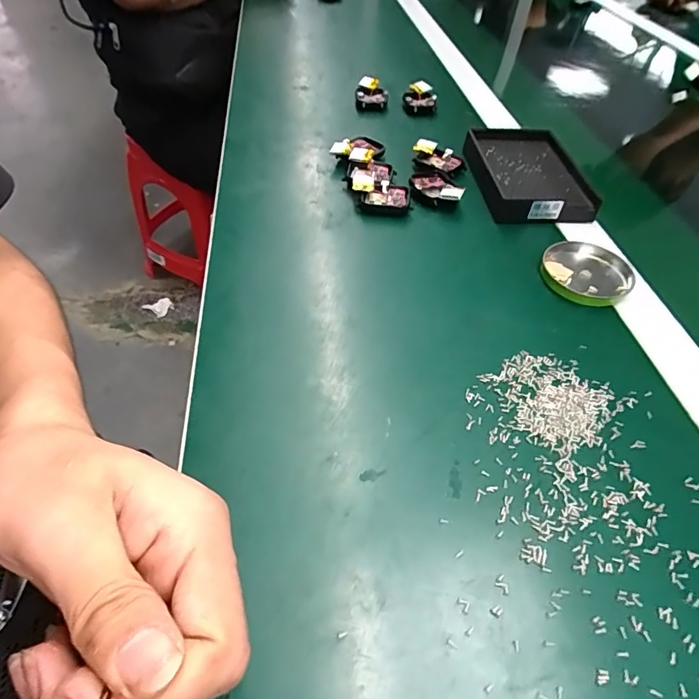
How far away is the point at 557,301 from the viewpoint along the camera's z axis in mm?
340

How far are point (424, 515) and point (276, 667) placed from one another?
0.303 feet

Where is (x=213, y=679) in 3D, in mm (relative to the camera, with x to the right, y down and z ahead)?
(-35, 85, 118)

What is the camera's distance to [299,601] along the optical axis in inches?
7.98

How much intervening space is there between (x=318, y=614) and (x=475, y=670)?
0.07 meters

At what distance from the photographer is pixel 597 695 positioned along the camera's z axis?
7.26 inches

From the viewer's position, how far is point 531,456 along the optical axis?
0.824 ft

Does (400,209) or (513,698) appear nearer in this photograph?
(513,698)

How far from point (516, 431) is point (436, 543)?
0.269 feet

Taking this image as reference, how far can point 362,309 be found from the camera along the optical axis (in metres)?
0.48

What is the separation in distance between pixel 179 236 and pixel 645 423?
172.3 centimetres

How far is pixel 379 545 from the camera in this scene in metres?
0.22

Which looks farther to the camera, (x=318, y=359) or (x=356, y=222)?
(x=318, y=359)

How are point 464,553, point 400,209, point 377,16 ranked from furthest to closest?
point 377,16 → point 400,209 → point 464,553

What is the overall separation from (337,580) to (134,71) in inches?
35.91

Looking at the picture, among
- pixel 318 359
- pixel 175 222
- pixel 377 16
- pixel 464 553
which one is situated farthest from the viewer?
pixel 175 222

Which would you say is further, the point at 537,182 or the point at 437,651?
the point at 537,182

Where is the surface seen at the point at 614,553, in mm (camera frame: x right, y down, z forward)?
(127, 98, 220)

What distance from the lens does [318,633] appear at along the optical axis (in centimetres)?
19.5

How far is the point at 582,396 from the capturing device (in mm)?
278

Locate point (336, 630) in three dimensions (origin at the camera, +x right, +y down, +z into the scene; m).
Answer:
(-0.006, 0.121, 0.196)

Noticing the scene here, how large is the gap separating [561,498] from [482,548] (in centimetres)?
5.2

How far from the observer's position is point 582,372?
28.9cm
